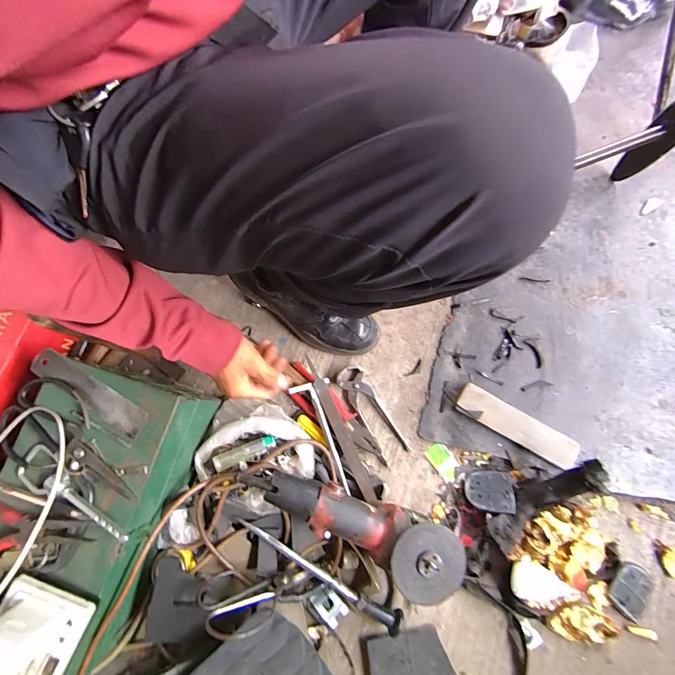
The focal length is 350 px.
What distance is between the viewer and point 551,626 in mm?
466

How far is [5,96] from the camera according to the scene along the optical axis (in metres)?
0.205

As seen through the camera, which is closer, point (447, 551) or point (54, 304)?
point (54, 304)

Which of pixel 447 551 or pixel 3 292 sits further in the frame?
pixel 447 551

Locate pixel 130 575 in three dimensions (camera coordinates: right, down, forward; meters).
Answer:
(-0.231, 0.266, 0.393)

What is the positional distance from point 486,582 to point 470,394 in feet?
0.843

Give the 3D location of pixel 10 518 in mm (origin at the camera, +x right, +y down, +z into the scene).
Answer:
(-352, 195, 378)

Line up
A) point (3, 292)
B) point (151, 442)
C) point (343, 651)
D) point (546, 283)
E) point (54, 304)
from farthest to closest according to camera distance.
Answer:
point (546, 283)
point (343, 651)
point (151, 442)
point (54, 304)
point (3, 292)

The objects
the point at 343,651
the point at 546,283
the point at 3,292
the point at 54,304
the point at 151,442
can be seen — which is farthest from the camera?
the point at 546,283

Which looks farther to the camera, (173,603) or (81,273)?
(173,603)

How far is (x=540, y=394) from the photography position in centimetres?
54.3

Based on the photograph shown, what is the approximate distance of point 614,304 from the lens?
1.885ft

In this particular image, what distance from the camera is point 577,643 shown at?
1.513 ft

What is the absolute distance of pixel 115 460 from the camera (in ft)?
1.300

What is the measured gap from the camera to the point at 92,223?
297 mm

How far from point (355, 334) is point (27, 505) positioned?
445 mm

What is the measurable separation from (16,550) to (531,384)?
682mm

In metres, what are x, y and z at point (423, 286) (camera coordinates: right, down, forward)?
(0.049, -0.029, 0.201)

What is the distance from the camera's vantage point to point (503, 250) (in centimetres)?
17.9

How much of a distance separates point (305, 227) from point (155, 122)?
0.420 feet

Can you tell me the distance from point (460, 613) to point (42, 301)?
61.3 cm

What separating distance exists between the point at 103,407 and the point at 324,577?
13.96 inches

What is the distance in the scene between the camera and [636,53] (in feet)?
2.224
